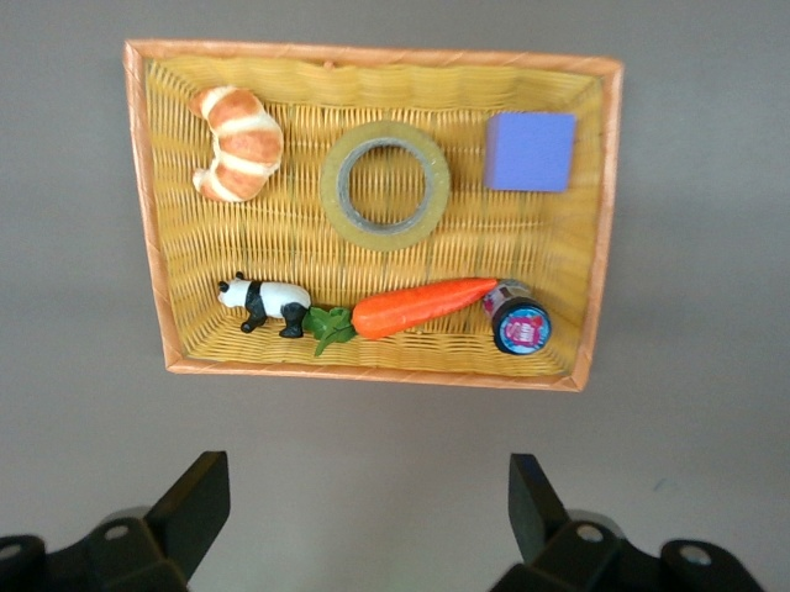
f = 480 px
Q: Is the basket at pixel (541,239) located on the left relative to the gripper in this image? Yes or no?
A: no
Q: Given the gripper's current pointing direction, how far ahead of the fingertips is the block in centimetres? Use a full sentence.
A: Looking down the gripper's axis, the fingertips are behind the block by 23.7 cm.
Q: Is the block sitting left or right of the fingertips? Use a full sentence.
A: The block lies to the gripper's right.
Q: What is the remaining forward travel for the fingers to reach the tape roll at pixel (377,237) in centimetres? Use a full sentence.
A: The along-axis distance from the fingertips to the tape roll works out to 26.6 cm.
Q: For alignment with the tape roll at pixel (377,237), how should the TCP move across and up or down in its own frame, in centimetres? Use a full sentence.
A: The sideways and vertical offset from the gripper's axis to the tape roll at pixel (377,237) is 0.9 cm left and 9.5 cm up.
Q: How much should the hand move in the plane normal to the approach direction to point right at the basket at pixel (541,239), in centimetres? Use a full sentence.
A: To line the gripper up with the basket at pixel (541,239) in its own frame, it should move 14.7 cm right and 9.5 cm up.
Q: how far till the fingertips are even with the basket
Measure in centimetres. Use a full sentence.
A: The fingertips would draw level with the basket after a forward move of 30.7 cm.
